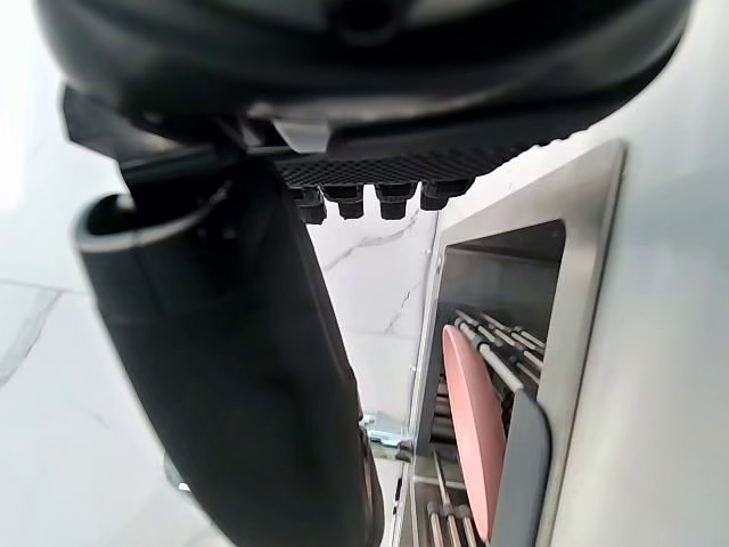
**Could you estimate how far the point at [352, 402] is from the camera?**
about 7.7 centimetres

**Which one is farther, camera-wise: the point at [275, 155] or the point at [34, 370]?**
the point at [34, 370]

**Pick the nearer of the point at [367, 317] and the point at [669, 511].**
the point at [669, 511]

